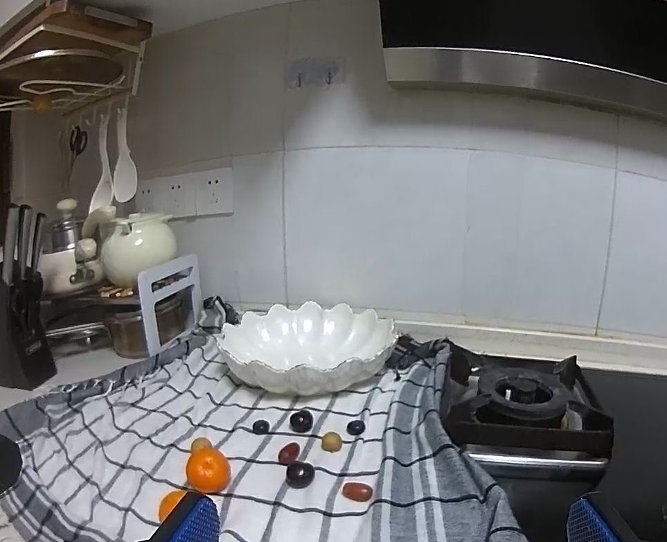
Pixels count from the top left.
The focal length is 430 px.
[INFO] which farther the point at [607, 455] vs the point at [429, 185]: the point at [429, 185]
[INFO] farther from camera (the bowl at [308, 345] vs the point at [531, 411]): the bowl at [308, 345]
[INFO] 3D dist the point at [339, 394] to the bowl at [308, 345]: 17.1 cm
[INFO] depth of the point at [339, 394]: 58.7 cm
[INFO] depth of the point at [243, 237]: 83.7 cm
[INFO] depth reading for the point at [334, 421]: 51.7 cm
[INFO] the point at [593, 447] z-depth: 37.5 cm
